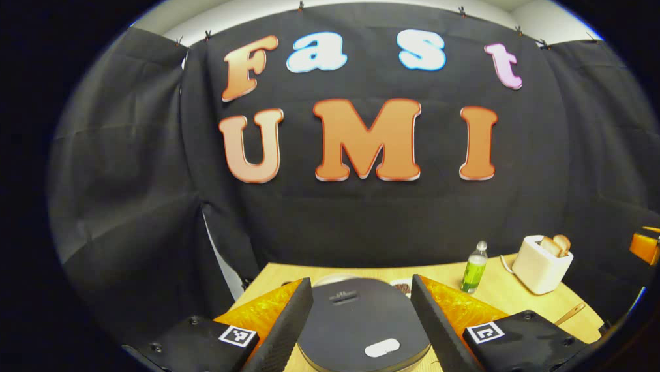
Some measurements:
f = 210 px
<question>Work out how far the cooker at (362,335) is from the camera's viewpoint. Use a full sentence.</question>
<answer>The camera's distance to the cooker at (362,335) comes out to 24.2 centimeters.</answer>
<question>What depth does the camera see the spot at (236,220) at? Use a full sentence.</question>
<answer>The camera's distance to the spot at (236,220) comes out to 99.7 centimeters.</answer>
<question>Tell which is farther away: the desk at (512,289) or the spot at (459,54). Use a full sentence.</question>
<answer>Of the two, the desk at (512,289) and the spot at (459,54), the farther is the spot at (459,54).</answer>
